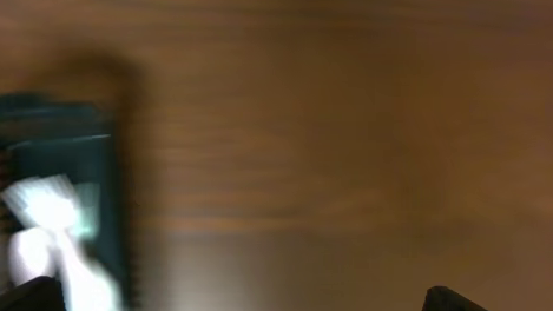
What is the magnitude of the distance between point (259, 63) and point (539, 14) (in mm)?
292

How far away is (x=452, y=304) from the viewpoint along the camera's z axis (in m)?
0.085

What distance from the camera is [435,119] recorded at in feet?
1.321

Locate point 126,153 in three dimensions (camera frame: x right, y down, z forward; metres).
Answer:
(-0.147, -0.002, 0.364)

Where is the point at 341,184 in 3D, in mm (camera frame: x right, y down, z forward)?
(63, 29, 387)

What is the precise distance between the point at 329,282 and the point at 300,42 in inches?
9.43

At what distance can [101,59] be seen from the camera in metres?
0.367

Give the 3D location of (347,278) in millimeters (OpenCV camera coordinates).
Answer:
(69, 122, 381)

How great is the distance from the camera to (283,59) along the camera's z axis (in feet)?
1.274

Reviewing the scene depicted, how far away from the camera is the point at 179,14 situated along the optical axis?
0.379 m

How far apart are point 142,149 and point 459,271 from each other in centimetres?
33.8

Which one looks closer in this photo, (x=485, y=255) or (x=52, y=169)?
(x=52, y=169)

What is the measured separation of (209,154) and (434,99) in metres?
0.233

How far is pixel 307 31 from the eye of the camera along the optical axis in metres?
0.393

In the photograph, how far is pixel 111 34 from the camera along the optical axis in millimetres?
370

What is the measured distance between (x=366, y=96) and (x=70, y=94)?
29.4 centimetres

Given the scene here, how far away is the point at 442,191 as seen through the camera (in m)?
0.398

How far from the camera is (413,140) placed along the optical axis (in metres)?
0.398

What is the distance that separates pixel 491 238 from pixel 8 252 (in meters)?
0.470

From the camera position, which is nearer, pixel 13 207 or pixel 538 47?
pixel 13 207
